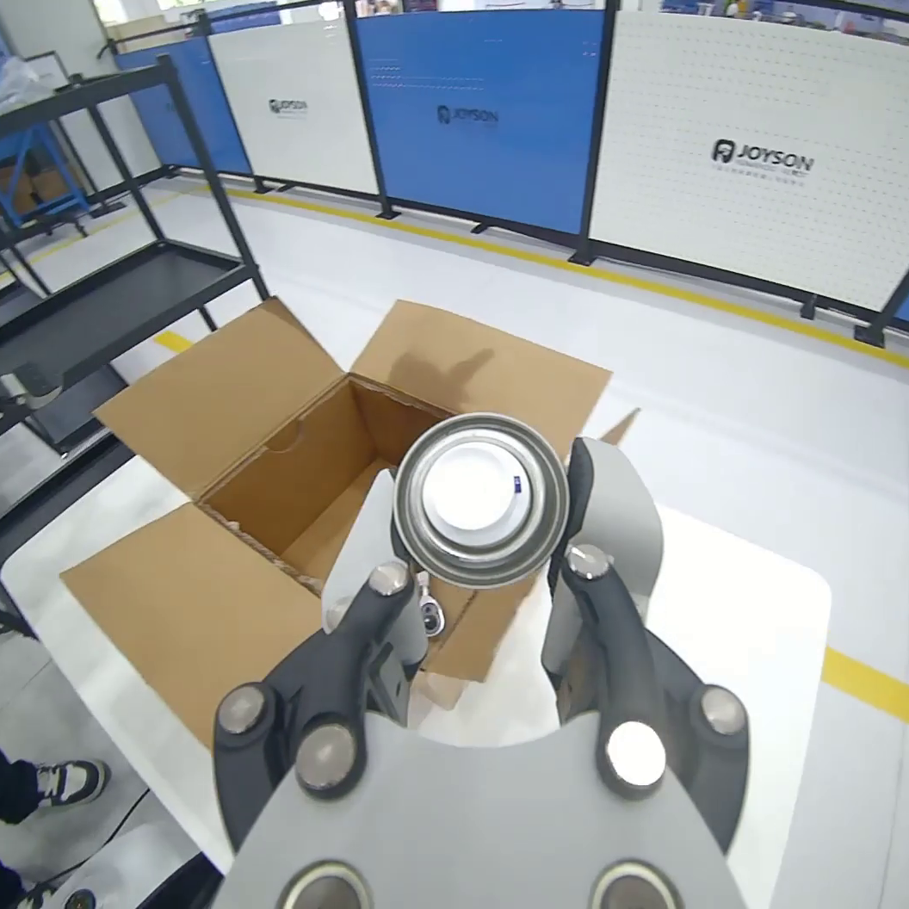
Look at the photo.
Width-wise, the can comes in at 40 millimetres.
